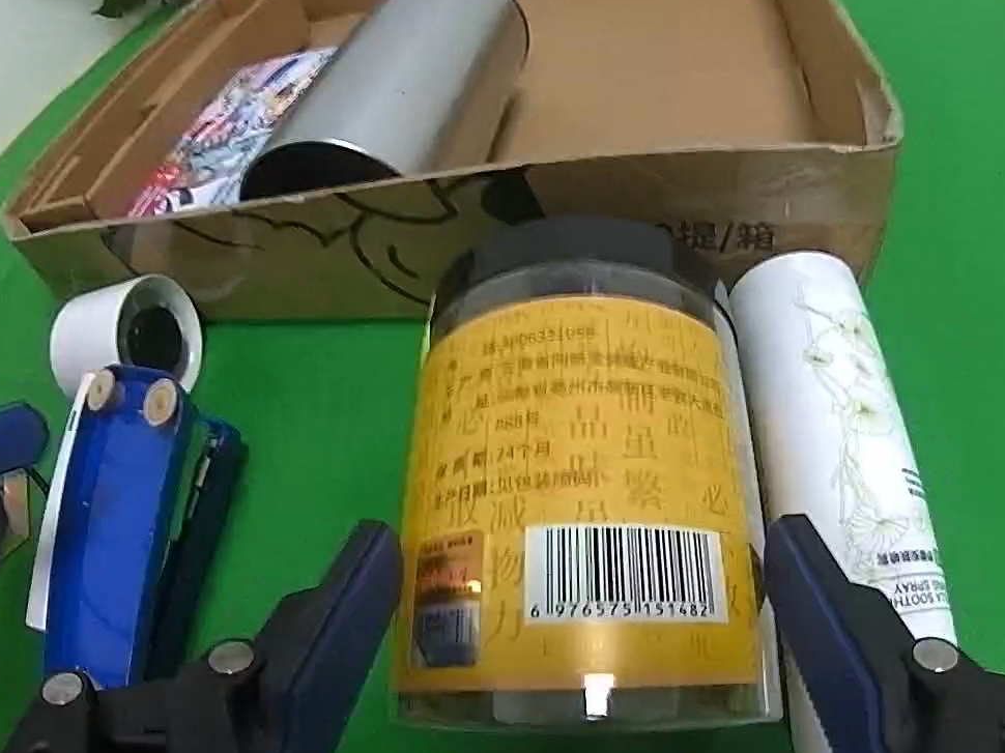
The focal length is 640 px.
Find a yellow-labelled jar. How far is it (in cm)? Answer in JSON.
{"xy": [581, 469], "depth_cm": 11.2}
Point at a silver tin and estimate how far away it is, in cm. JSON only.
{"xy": [405, 86], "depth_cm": 23.5}
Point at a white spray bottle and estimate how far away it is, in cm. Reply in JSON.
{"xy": [851, 428], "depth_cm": 15.7}
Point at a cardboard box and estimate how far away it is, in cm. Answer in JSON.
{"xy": [805, 201], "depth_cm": 18.7}
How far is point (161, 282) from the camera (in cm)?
24.6
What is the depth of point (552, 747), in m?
0.169
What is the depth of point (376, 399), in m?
0.255
